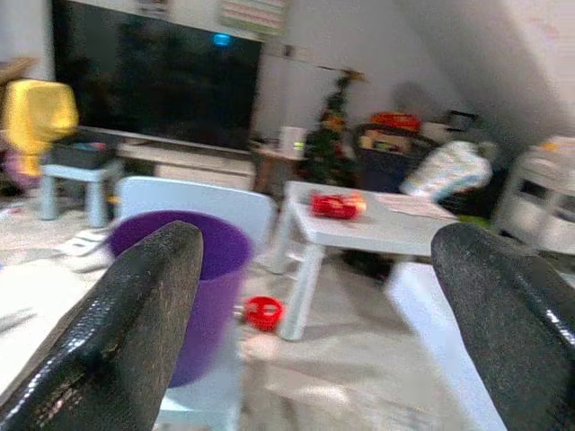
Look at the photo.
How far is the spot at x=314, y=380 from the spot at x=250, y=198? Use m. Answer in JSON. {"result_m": 0.636}
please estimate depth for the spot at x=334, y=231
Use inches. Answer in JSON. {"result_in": 45.3}
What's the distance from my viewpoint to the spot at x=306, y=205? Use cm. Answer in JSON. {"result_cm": 131.1}
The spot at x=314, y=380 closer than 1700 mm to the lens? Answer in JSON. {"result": true}
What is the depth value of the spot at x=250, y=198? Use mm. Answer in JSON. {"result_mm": 885}
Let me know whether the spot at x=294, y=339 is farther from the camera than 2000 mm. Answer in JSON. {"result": false}
